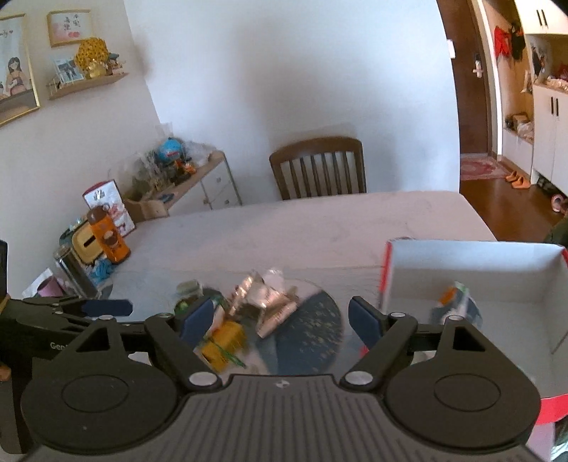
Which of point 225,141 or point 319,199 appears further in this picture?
point 225,141

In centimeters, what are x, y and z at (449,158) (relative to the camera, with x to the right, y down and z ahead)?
(88.4, -41.3, 115.0)

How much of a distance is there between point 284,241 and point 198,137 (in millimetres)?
1111

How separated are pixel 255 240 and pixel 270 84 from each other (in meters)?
0.932

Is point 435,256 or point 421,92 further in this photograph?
point 421,92

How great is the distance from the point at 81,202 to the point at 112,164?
0.875 ft

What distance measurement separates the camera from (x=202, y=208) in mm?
1210

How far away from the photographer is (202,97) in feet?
4.150

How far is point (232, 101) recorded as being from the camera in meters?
1.252

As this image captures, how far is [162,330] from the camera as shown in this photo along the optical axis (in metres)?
0.077

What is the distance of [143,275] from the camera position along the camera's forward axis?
644 mm

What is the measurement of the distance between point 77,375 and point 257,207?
752 mm

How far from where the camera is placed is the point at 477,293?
1.009 feet

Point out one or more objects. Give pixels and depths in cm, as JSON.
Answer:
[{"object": "red-and-white cardboard box", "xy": [497, 274], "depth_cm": 27.8}, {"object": "pale marble table", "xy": [302, 227], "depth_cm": 62.8}]

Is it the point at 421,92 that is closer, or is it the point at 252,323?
the point at 252,323

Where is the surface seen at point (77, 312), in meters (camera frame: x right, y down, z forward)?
(-0.199, 0.073, 0.195)

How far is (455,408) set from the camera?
3.9 centimetres

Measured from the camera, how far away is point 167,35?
105.7 cm
